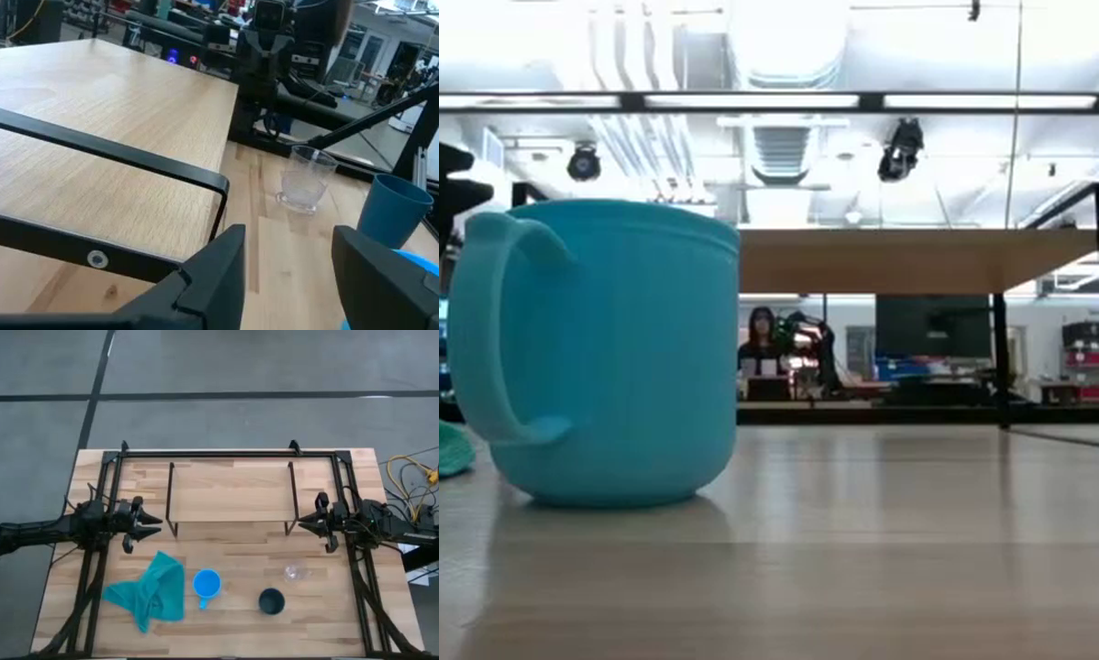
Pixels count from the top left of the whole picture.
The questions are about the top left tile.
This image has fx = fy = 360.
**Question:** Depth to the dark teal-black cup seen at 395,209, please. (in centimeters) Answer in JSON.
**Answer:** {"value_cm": 45.7}

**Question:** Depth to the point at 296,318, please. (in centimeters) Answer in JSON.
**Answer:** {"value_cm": 33.0}

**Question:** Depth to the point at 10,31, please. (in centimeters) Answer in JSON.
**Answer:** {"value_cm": 327.2}

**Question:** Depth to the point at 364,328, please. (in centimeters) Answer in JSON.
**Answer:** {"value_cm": 7.8}

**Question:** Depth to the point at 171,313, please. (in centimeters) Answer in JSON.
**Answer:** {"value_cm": 5.8}

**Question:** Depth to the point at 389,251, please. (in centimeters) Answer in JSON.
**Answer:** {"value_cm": 8.0}

